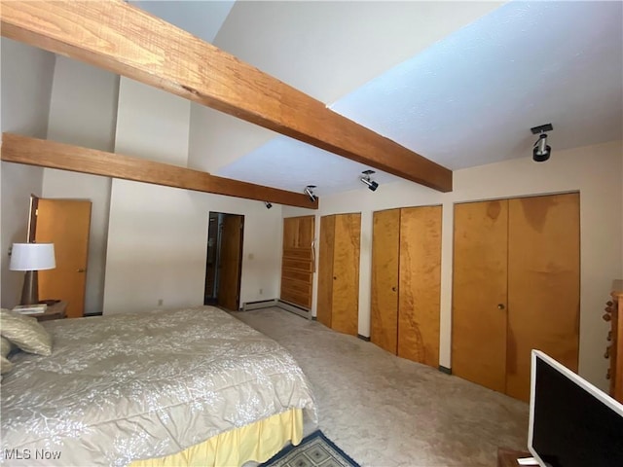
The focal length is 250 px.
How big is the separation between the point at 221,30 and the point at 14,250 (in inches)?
146

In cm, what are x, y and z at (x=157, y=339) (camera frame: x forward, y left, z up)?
(192, 118, -80)

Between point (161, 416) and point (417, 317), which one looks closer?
point (161, 416)

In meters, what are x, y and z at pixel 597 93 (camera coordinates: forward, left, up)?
(1.42, -1.61, 0.79)

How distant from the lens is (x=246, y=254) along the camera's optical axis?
5402 mm

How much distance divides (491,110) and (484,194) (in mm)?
1314

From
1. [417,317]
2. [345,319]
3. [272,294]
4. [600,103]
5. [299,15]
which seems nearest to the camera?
[600,103]

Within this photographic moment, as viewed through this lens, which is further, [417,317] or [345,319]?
[345,319]

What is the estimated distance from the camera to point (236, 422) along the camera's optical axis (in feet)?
4.89

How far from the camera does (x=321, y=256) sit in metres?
4.70

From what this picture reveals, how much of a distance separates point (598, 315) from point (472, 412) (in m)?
1.28

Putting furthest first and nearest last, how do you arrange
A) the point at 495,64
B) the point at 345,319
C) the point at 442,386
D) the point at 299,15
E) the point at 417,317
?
the point at 345,319 → the point at 417,317 → the point at 442,386 → the point at 299,15 → the point at 495,64

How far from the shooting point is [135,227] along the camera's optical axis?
166 inches

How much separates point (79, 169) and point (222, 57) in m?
2.48

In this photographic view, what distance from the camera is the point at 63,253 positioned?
12.8ft

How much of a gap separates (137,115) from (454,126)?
4.87 metres

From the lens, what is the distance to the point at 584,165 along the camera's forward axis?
2127 millimetres

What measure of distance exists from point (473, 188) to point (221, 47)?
153 inches

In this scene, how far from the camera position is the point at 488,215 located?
270cm

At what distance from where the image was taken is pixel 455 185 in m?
2.92

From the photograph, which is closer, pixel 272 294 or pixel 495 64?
pixel 495 64

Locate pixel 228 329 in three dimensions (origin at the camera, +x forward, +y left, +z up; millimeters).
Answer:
(2215, 730, -841)

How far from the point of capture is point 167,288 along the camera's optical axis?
4504mm
